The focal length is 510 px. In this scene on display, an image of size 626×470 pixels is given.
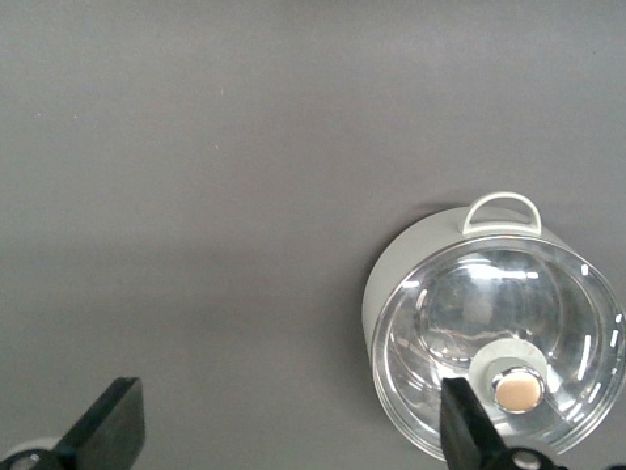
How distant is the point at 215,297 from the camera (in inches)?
24.27

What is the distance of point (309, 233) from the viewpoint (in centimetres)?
59.1

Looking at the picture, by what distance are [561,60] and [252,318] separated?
0.45 m

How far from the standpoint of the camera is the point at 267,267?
1.981 ft

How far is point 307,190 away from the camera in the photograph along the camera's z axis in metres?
0.58

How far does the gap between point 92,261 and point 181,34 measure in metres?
0.29

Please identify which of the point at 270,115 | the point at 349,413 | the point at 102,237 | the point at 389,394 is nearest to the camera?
the point at 389,394

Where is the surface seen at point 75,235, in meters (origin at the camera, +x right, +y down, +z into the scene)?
(-0.284, 0.000, 0.605)

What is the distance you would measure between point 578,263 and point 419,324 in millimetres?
181

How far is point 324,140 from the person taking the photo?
1.846 feet

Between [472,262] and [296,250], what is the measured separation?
0.20 meters

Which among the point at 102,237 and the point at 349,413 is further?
the point at 349,413

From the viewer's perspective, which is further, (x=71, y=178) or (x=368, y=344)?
(x=71, y=178)

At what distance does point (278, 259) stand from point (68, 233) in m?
0.25

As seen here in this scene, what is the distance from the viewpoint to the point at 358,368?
63.1 centimetres

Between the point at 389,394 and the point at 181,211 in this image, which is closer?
the point at 389,394

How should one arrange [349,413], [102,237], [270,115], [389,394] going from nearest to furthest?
[389,394], [270,115], [102,237], [349,413]

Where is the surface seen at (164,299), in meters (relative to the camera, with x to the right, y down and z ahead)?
(-0.181, 0.078, 0.620)

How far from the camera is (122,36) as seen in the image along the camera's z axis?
21.40 inches

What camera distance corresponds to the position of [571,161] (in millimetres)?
555

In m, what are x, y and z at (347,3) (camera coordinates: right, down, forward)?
(0.036, -0.245, 0.524)

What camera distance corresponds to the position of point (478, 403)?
0.13 meters

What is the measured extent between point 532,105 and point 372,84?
17.5cm
